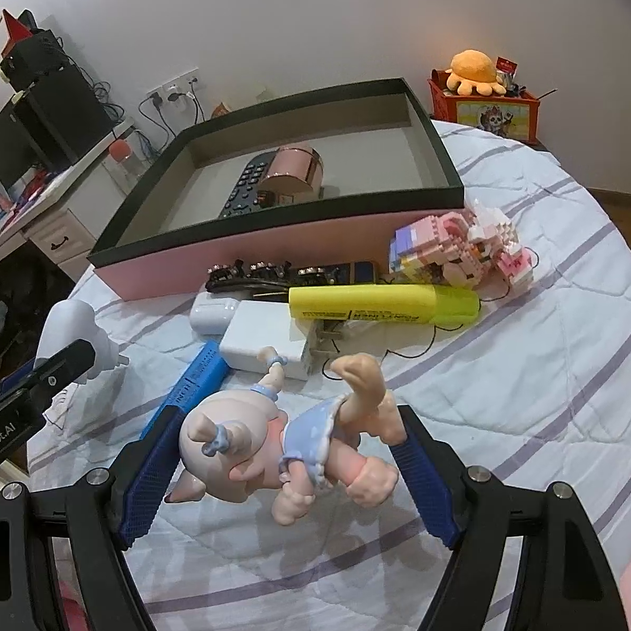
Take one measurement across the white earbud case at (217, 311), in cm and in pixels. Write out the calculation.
Real size ≈ 2.7 cm
Endpoints: (217, 335), (218, 293)
Size in the image = √((218 - 217)² + (335 - 293)²) = 42 px
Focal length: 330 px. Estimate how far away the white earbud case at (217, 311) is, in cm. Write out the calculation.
Depth = focal length · real size / size in the image = 330 · 2.7 / 42 = 21.2 cm
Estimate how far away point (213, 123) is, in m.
0.339
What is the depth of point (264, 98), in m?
0.877
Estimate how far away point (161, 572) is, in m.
0.131
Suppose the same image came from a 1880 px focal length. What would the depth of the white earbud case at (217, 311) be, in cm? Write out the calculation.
Depth = focal length · real size / size in the image = 1880 · 2.7 / 42 = 120.9 cm
